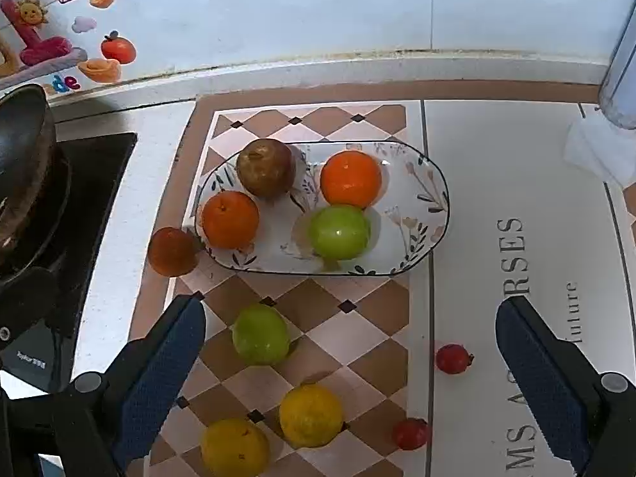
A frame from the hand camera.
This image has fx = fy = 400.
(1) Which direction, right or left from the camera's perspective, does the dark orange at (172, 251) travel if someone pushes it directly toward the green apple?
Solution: right
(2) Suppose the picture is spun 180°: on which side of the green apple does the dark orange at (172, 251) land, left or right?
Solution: right
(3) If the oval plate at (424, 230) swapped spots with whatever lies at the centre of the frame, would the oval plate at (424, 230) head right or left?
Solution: left
